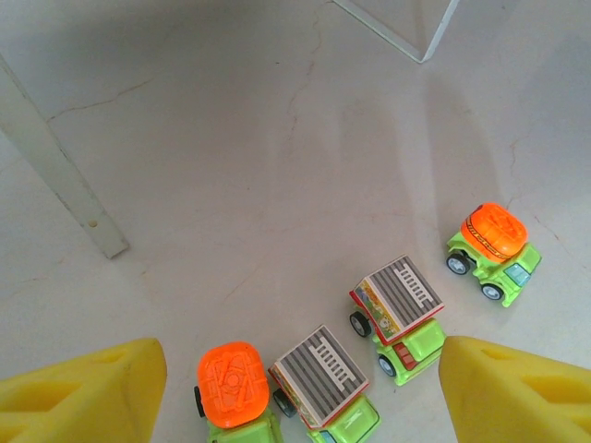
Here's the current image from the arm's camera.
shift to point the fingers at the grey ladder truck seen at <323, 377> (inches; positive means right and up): (0.3, -1.6)
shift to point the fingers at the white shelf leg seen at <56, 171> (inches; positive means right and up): (-3.5, 1.3)
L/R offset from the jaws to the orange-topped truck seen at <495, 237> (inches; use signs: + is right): 3.9
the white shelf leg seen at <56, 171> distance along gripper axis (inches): 2.1
